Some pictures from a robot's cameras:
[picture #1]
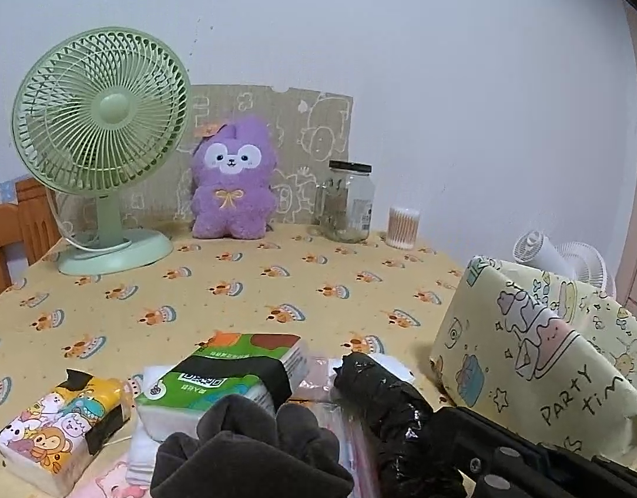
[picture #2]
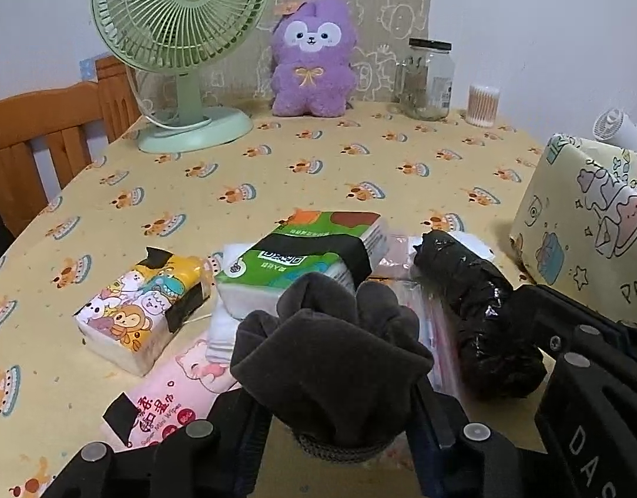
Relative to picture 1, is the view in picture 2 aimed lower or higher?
lower
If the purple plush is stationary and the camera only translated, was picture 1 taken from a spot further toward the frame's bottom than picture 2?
no
